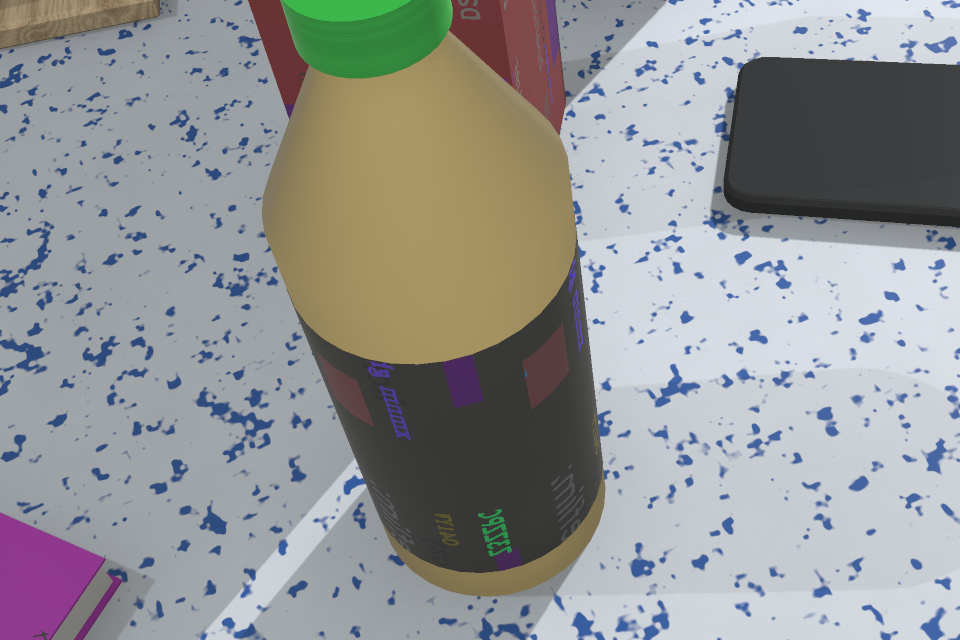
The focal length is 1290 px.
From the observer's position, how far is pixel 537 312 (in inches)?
10.72

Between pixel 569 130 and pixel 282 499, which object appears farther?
pixel 569 130

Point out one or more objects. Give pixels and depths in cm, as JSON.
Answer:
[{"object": "bottle", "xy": [440, 292], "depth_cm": 25.3}]

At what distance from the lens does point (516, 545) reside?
0.337 metres

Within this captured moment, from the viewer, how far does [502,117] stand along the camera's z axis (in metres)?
0.253

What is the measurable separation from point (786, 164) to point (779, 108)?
26 millimetres

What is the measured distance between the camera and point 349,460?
0.392m

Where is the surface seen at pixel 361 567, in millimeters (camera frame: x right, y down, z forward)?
(-34, 71, 369)

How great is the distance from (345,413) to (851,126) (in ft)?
0.726

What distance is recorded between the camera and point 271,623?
0.363 m

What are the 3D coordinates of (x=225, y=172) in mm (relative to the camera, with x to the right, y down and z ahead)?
(-93, -54, 474)

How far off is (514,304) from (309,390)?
6.28 inches

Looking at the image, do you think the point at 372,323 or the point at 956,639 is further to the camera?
the point at 956,639

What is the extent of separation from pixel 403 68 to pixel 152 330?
22.9 cm

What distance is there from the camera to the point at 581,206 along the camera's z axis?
1.446 ft

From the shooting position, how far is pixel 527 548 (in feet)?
1.117

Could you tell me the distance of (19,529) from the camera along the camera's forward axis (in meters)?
0.375
